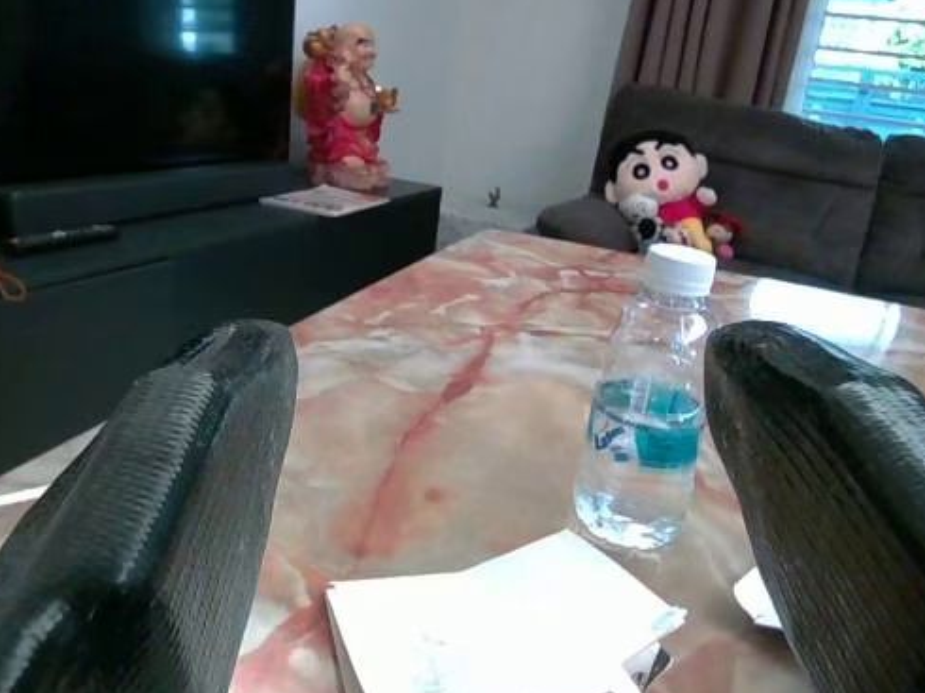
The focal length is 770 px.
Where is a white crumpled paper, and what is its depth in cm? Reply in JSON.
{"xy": [497, 642], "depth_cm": 25.5}
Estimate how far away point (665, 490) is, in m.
0.331
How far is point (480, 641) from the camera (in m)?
0.256
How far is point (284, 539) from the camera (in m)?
0.323
